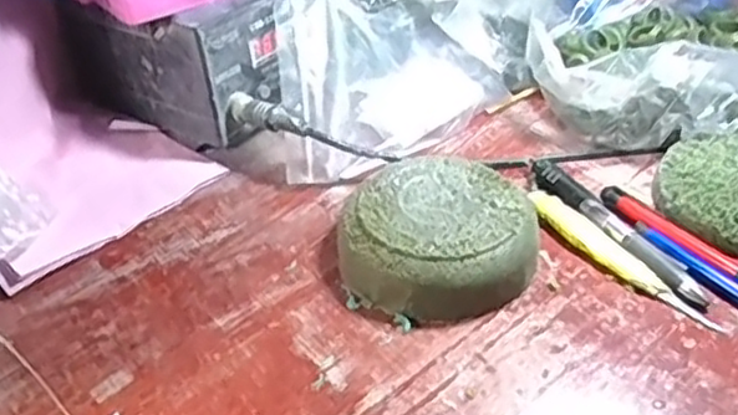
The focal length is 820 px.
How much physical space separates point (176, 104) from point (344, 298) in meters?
0.182

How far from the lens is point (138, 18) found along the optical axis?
1.598ft

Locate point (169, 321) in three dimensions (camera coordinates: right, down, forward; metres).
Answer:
(-0.100, 0.057, 0.420)

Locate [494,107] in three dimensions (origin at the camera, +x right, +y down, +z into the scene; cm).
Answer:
(8.9, -7.1, 57.4)

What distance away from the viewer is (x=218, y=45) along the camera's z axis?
19.42 inches

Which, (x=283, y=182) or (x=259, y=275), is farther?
(x=283, y=182)

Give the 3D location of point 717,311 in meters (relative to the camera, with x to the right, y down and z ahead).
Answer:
(0.179, 0.053, 0.410)

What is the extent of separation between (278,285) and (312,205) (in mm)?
70

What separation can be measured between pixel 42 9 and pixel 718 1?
50.0 cm

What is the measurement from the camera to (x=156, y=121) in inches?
21.66

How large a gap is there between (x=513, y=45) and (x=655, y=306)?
0.244 metres

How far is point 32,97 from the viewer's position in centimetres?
51.8

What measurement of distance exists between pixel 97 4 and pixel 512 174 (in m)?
0.278

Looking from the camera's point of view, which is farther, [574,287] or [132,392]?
[574,287]

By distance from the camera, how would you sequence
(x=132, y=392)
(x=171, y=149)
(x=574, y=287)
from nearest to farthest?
(x=132, y=392) < (x=574, y=287) < (x=171, y=149)

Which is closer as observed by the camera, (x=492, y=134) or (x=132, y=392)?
(x=132, y=392)

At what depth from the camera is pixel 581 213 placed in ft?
1.518

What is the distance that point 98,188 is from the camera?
50.0 centimetres

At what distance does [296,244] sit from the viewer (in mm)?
463

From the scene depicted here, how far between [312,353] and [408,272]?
0.061 m

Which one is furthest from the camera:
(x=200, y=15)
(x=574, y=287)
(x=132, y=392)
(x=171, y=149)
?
(x=171, y=149)

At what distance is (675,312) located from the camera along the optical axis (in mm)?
411

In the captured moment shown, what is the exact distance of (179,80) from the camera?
51.0cm
